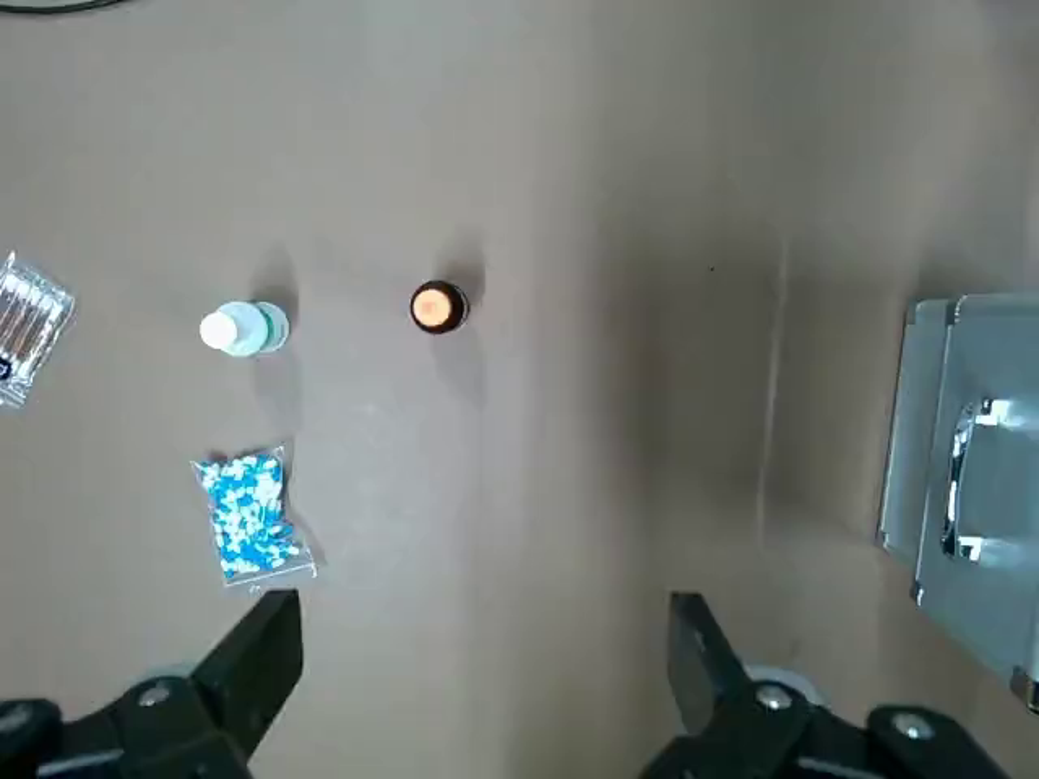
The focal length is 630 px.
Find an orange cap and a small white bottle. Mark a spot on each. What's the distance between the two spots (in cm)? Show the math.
Orange cap: at (437, 309), depth ≈ 49.5 cm
Small white bottle: at (245, 331), depth ≈ 51.2 cm
Gap in the image plane ≈ 16.0 cm
Depth gap = 51.2 − 49.5 = 1.7 cm
Straight-line distance = √(gap in the image plane² + depth gap²) = √(16.0² + 1.7²) = 16.1 cm
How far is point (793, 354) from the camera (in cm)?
60.6
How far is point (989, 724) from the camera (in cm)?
66.3
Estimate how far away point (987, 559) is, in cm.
41.8
